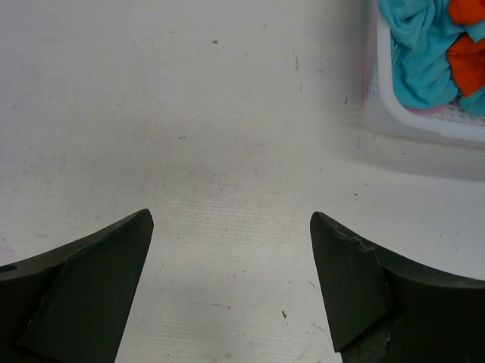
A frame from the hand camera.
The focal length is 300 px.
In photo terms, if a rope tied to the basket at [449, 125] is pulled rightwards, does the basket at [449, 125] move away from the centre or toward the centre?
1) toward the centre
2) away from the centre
2
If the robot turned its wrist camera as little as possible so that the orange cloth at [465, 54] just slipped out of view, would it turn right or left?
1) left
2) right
1
